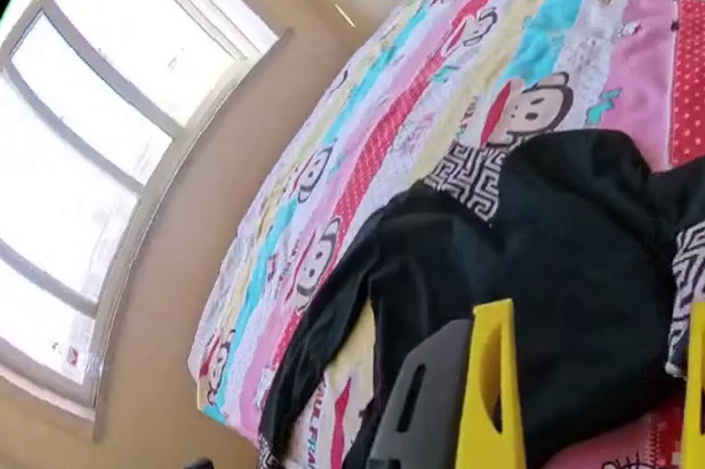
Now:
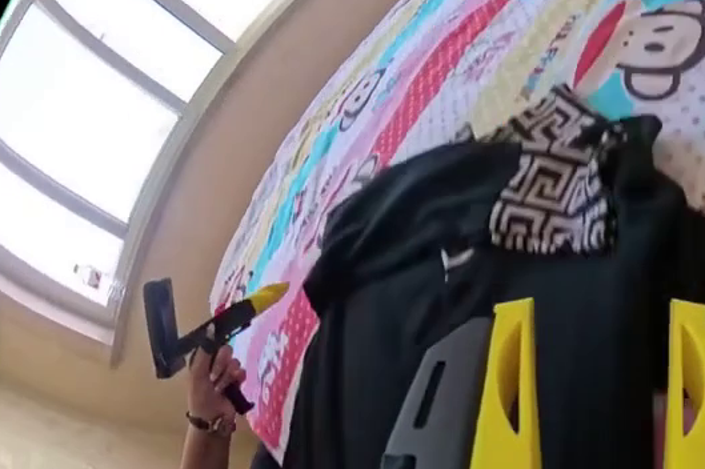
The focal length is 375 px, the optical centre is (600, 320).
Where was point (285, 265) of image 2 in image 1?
[268, 316]
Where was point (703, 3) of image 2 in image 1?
[564, 75]
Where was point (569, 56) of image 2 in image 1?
[475, 130]
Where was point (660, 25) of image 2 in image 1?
[535, 98]
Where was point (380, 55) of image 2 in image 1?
[324, 135]
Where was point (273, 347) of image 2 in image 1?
[266, 380]
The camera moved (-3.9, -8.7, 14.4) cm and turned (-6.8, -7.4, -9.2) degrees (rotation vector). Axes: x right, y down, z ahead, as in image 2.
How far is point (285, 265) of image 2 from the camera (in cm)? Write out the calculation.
Match in image 1: (268, 316)
Lens distortion: too large to triangulate
Estimated depth ≈ 49.4 cm
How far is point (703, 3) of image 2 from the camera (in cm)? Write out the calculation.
Match in image 1: (564, 75)
Lens distortion: too large to triangulate
Estimated depth ≈ 31.8 cm
